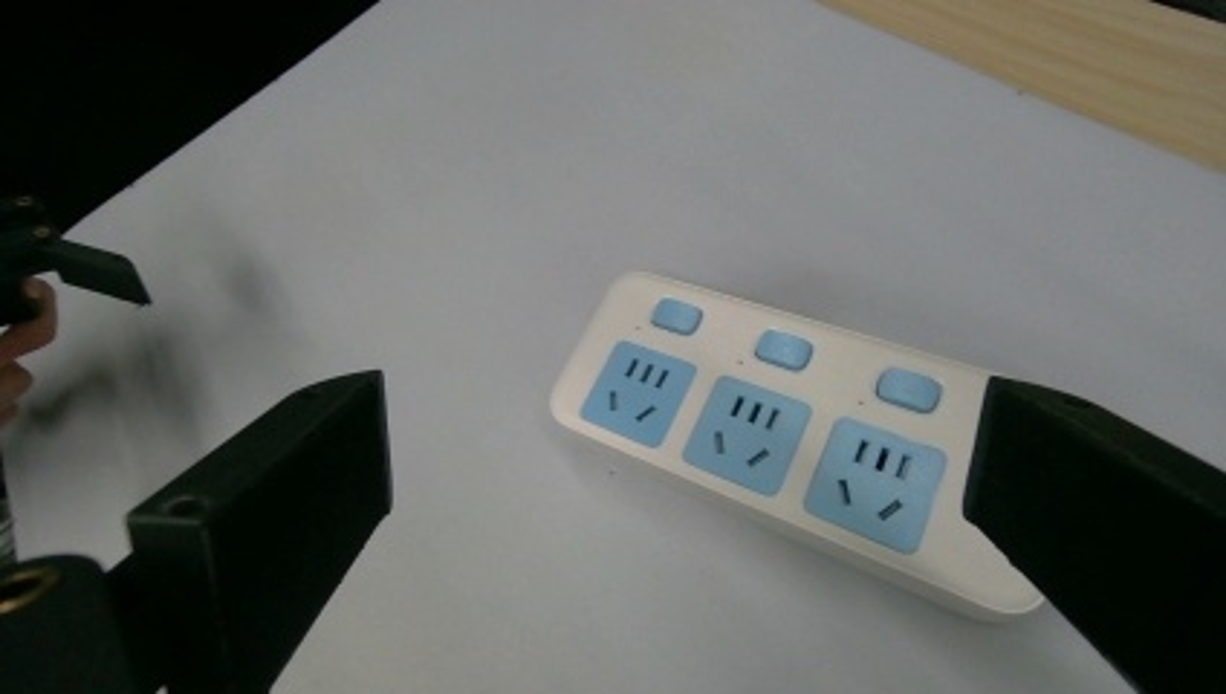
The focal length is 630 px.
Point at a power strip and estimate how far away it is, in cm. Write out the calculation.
Position in the image: (782, 435)
Edge pixels: (782, 529), (868, 339)
Span in the image = √((868 - 782)² + (529 - 339)²) = 209 px
Real span ≈ 7.0 cm
Distance from the camera = focal length × real span / span in the image = 630 × 7.0 / 209 = 21.1 cm
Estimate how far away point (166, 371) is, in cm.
35.0
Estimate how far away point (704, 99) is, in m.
0.323
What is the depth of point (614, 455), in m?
0.230
